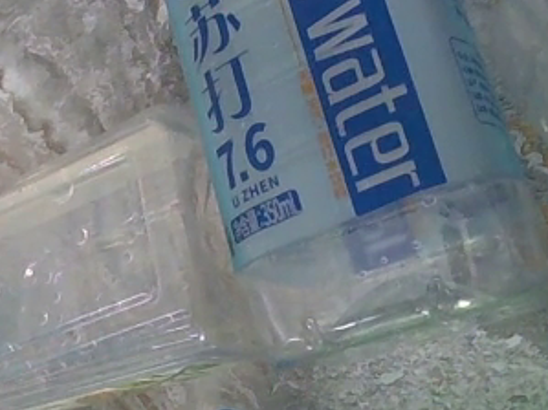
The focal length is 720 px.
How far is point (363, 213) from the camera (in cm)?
12.4
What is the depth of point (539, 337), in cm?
16.0
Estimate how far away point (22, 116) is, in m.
0.251
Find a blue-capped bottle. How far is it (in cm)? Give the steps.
Location: (378, 207)
Edge pixels: (201, 123), (477, 48)
Size in the image = √((477 − 201)² + (123 − 48)²) = 286 px
True size ≈ 5.3 cm
Depth = focal length × true size ÷ size in the image = 720 × 5.3 ÷ 286 = 13.3 cm
